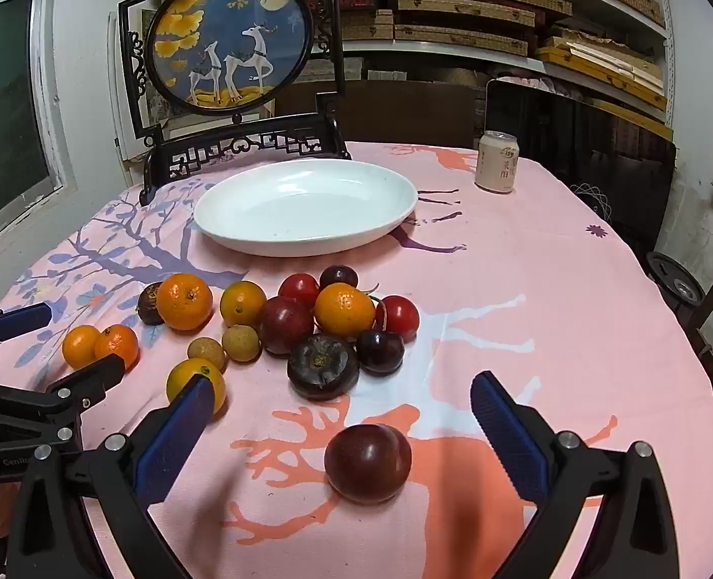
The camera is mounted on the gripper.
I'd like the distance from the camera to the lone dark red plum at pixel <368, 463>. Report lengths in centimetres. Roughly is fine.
12 centimetres
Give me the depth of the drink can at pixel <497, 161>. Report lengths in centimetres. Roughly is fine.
40 centimetres
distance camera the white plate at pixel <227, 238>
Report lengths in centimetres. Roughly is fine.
25 centimetres
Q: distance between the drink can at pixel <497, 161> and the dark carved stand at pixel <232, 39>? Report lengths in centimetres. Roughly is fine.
49 centimetres
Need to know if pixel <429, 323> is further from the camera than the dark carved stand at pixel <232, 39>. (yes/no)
no
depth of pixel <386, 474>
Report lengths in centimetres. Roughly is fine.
11 centimetres
